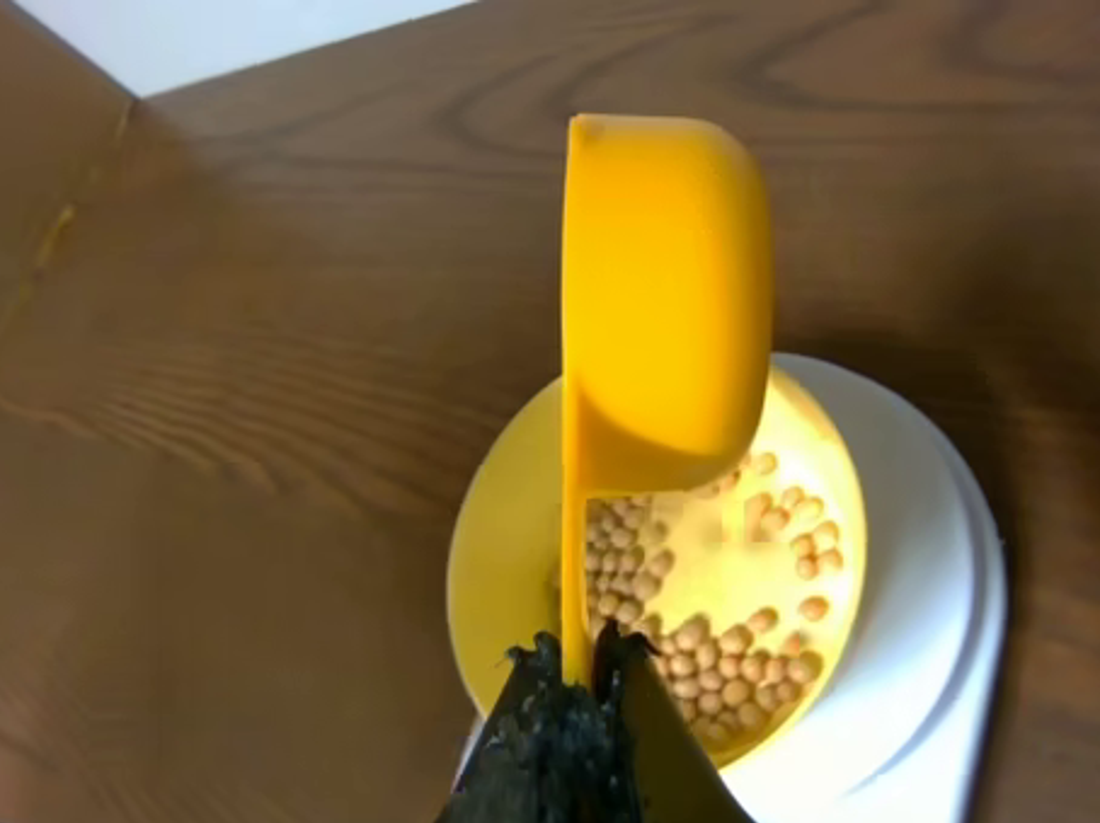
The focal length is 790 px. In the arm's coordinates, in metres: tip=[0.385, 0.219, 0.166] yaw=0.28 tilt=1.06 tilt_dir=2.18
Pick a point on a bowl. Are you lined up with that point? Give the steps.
Bowl: at (476, 582)
Spot straight below the gripper: (844, 819)
Gap right in the picture ≈ -0.084 m
Gap up in the picture ≈ 0.063 m
Picture right, in the arm's axes = (cos(yaw), sin(yaw)) = (cos(0.28), sin(0.28)) = (0.961, 0.276)
Picture up, in the arm's axes = (-sin(yaw), cos(yaw)) = (-0.276, 0.961)
Move = gap right * picture right + gap up * picture up = -0.084 * (0.961, 0.276) + 0.063 * (-0.276, 0.961) = (-0.098, 0.037) m
Target = tip + move = (0.385, 0.219) + (-0.098, 0.037) = (0.287, 0.256) m
Length of the move = sqrt((-0.098)^2 + 0.037^2) = 0.105 m
Lined up (within 0.02 m)? 0.105 >= 0.02, so no
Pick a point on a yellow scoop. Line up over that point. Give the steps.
Yellow scoop: at (667, 289)
Spot straight below the gripper: (844, 819)
Gap right in the picture ≈ 0.023 m (measured in the arm's xy plane; from this camera angle, the point appears left of the landing spot)
Gap up in the picture ≈ 0.048 m
Picture right, in the arm's axes = (cos(yaw), sin(yaw)) = (cos(0.28), sin(0.28)) = (0.961, 0.276)
Picture up, in the arm's axes = (-sin(yaw), cos(yaw)) = (-0.276, 0.961)
Move = gap right * picture right + gap up * picture up = 0.023 * (0.961, 0.276) + 0.048 * (-0.276, 0.961) = (0.009, 0.052) m
Target = tip + move = (0.385, 0.219) + (0.009, 0.052) = (0.394, 0.271) m
Length of the move = sqrt(0.009^2 + 0.052^2) = 0.053 m
Lined up before the move (within 0.02 m)? 0.053 >= 0.02, so no
